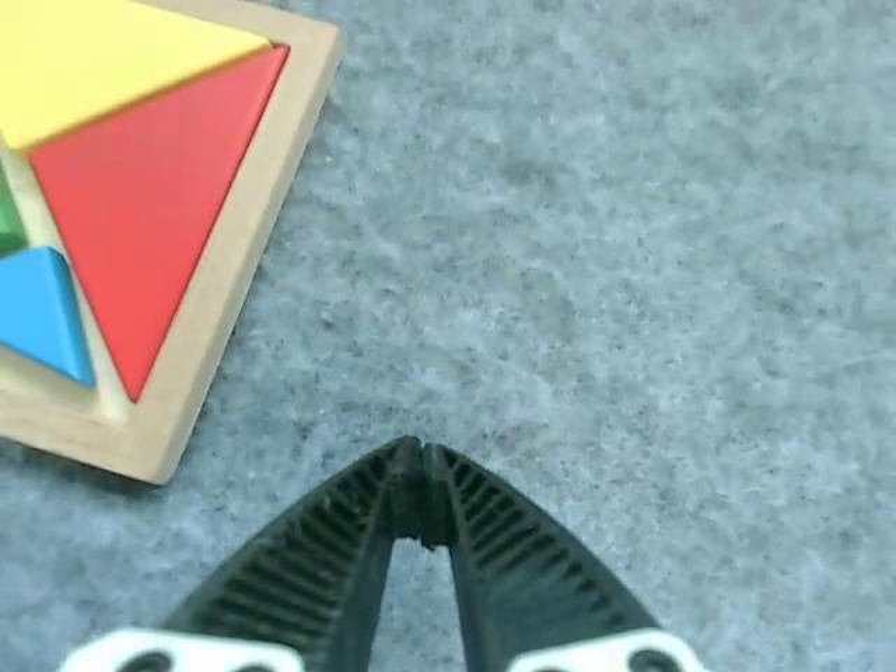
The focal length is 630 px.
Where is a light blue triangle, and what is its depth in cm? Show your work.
Position in the image: (42, 315)
Opposite edges: (21, 249), (49, 368)
Span in the image = √((49 − 21)² + (368 − 249)²) = 122 px
Actual span ≈ 2.9 cm
Distance from the camera = focal length × actual span / span in the image = 630 × 2.9 / 122 = 15.0 cm
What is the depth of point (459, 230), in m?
0.160
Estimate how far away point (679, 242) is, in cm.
16.0
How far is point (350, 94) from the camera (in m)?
0.168
